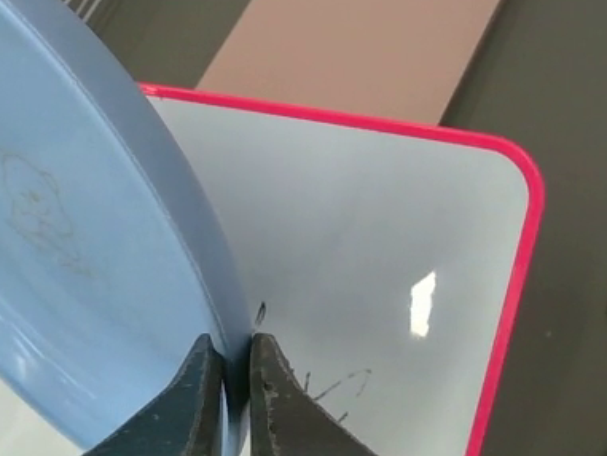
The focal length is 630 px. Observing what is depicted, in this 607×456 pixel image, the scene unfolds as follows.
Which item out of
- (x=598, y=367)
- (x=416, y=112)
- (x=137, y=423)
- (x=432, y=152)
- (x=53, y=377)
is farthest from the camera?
(x=416, y=112)

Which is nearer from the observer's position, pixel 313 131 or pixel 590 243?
pixel 313 131

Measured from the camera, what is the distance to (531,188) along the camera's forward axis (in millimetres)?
258

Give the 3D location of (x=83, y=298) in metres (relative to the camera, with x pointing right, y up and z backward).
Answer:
(-0.080, -0.026, -0.220)

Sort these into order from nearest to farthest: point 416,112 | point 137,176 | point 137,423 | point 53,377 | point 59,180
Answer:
point 137,423 < point 137,176 < point 59,180 < point 53,377 < point 416,112

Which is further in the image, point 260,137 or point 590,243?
point 590,243

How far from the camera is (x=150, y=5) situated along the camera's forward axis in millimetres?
672

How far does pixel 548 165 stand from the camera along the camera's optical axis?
18.43 inches

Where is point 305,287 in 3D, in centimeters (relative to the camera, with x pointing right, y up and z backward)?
(0.0, -2.9, -30.4)

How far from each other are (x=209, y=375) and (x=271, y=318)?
0.204m

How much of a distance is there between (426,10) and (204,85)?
0.683 feet

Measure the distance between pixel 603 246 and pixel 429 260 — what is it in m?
0.209

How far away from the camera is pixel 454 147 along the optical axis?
26.8cm

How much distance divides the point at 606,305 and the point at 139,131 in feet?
1.247

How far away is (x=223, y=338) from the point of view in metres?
0.126

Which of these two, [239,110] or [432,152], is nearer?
[432,152]

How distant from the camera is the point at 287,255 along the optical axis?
0.306 metres

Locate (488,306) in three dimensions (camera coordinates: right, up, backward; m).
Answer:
(0.079, -0.034, -0.272)

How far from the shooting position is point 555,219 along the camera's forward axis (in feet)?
1.470

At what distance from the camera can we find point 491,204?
266 millimetres

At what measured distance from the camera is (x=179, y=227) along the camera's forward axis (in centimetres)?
11.6

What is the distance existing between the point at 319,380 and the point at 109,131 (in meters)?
0.224

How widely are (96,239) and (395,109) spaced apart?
1.170 ft
